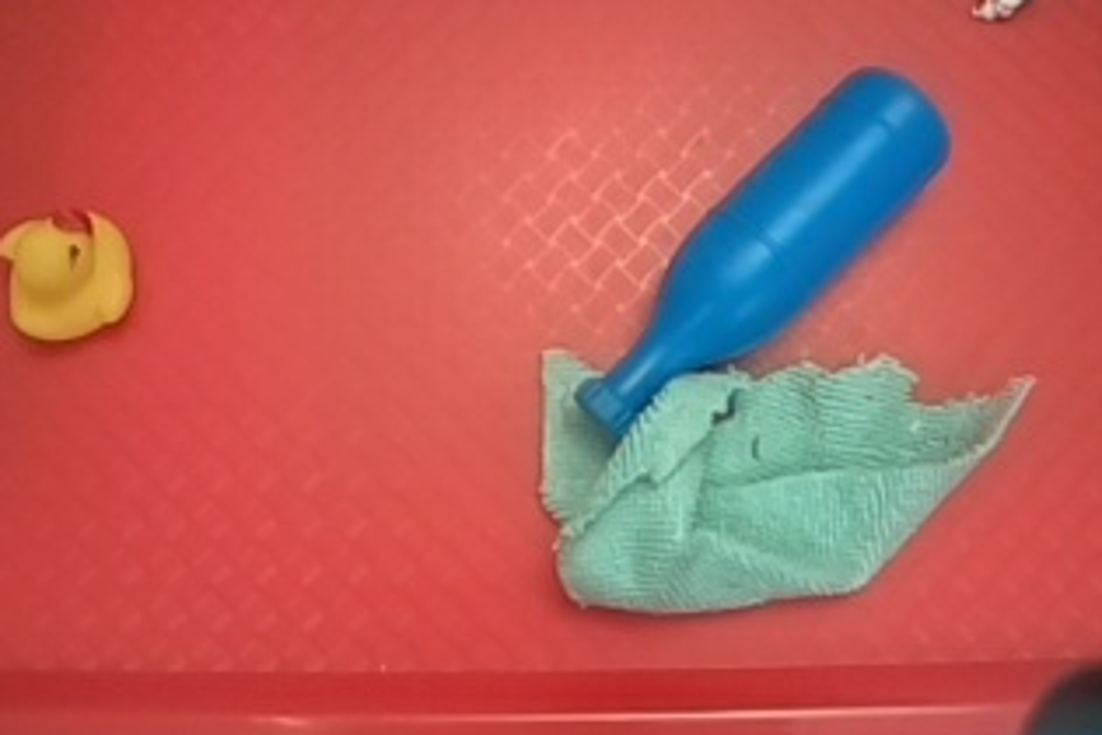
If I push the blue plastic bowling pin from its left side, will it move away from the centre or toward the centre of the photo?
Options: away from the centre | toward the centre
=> away from the centre
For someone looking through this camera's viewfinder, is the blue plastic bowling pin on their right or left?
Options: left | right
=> right
